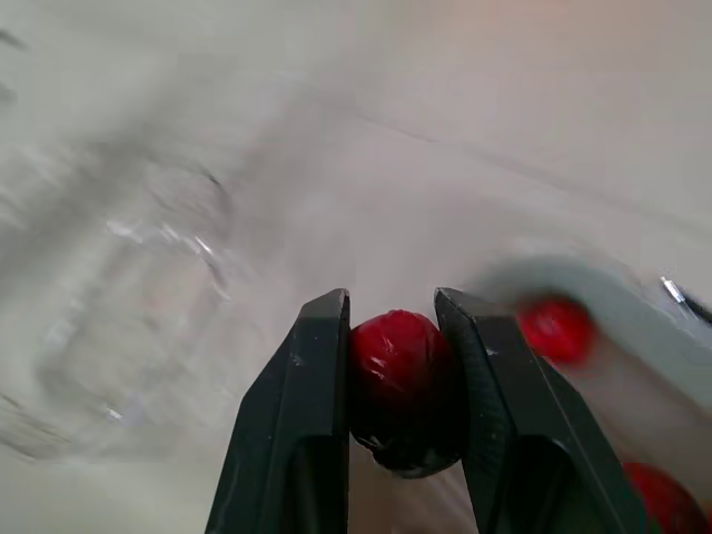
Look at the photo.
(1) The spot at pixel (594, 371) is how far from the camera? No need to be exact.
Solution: approx. 18 centimetres
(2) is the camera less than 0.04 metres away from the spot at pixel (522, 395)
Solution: no
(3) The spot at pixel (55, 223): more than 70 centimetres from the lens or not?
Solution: no
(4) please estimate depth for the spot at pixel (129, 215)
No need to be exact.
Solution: approx. 32 centimetres
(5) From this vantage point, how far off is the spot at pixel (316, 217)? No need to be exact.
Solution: approx. 29 centimetres
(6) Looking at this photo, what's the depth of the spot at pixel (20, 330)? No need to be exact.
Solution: approx. 29 centimetres
